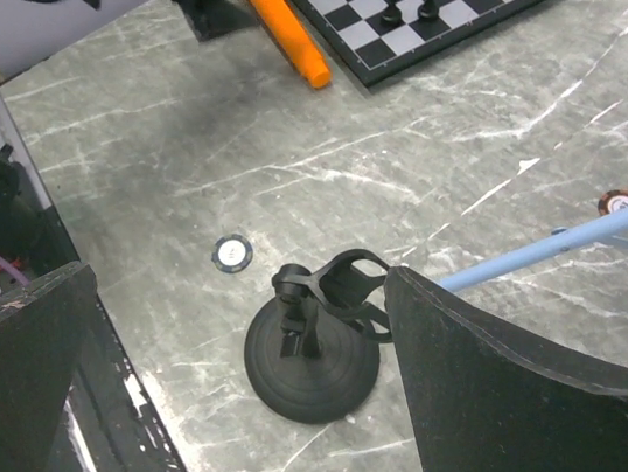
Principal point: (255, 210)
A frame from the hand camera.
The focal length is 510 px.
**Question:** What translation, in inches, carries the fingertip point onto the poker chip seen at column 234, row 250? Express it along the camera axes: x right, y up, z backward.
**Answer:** (-0.6, -0.8, -13.8)

